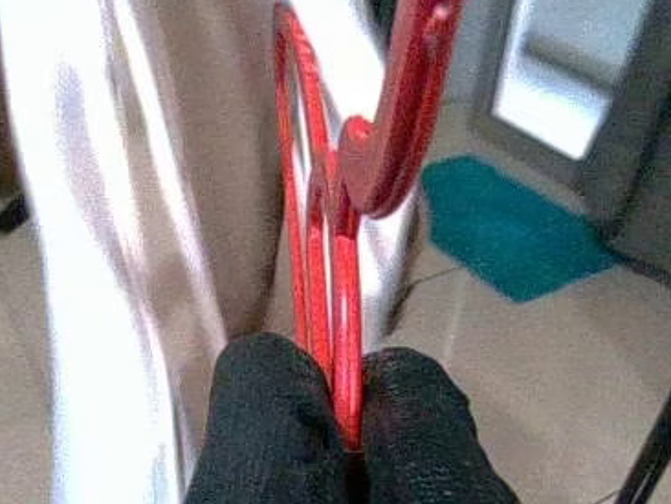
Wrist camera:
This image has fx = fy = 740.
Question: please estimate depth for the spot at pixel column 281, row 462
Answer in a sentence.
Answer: The camera is separated from the spot at pixel column 281, row 462 by 6.5 cm.

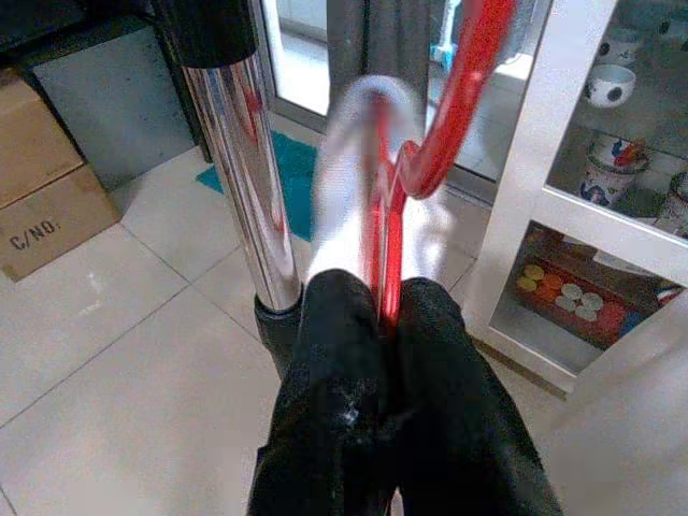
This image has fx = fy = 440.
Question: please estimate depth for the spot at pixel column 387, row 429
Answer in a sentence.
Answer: The camera is separated from the spot at pixel column 387, row 429 by 6.3 cm.

